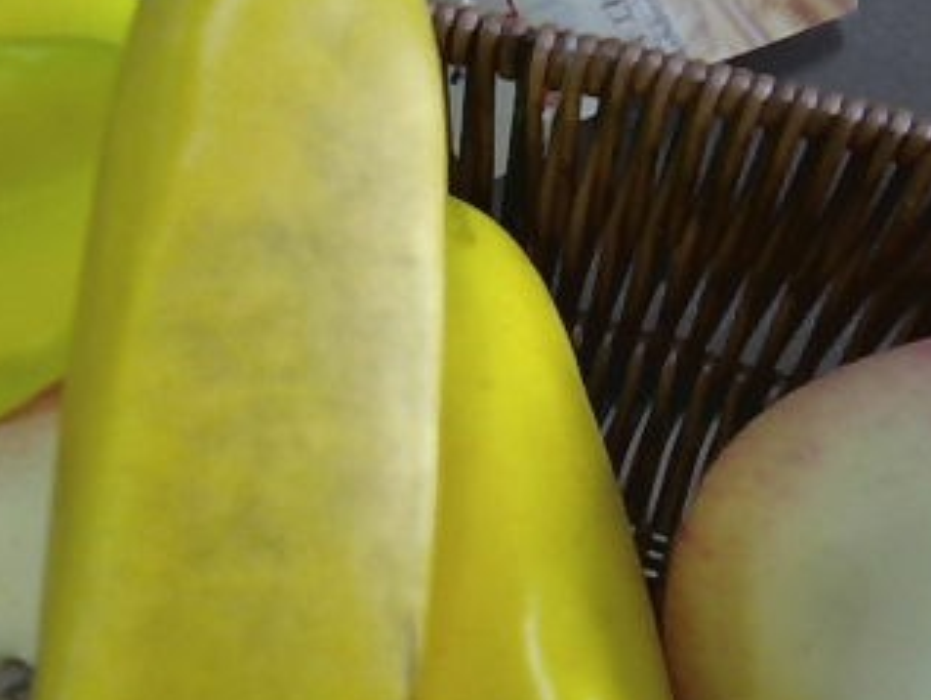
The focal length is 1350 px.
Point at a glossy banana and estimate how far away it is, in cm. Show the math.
Position in the image: (244, 531)
Edge pixels: (55, 488), (428, 552)
Size in pixels = sqrt((428 - 55)^2 + (552 - 488)^2) = 378 px
True size: about 3.5 cm
Depth = focal length * true size / size in pixels = 1350 * 3.5 / 378 = 12.5 cm
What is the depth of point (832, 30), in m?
0.236
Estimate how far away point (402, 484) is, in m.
0.125
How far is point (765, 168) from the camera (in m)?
0.199
